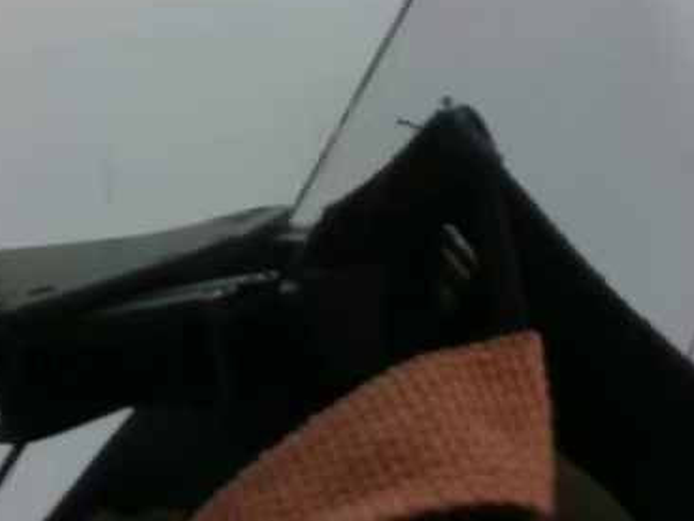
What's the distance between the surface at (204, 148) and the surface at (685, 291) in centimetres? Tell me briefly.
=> roughly 37.0 cm
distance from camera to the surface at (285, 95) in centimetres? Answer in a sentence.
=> Its depth is about 91.8 cm.
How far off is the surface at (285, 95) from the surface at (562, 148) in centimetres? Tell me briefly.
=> Around 23.1 cm.
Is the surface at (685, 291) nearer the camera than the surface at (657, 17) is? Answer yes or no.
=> Yes
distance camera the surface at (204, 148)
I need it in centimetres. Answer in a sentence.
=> I'd say 87.3 cm.
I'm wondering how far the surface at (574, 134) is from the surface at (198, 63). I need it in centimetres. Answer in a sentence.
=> My estimate is 28.4 cm.
